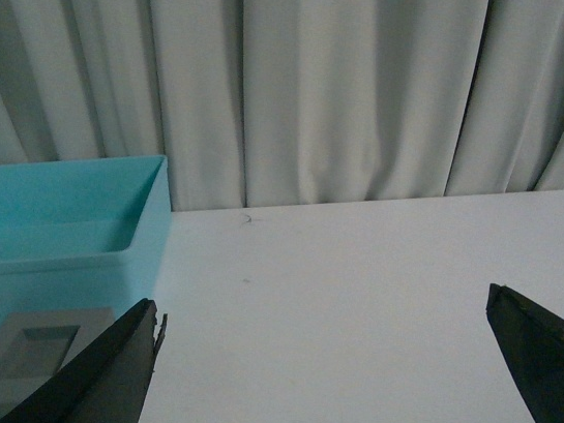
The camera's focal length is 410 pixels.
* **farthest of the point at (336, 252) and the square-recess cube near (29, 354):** The point at (336, 252).
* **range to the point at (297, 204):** 26.1 inches.
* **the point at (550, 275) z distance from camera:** 20.1 inches.
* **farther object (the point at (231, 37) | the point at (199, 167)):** The point at (199, 167).
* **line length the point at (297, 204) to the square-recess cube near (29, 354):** 16.7 inches.
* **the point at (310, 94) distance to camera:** 22.1 inches.
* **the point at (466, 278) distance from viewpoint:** 20.0 inches.
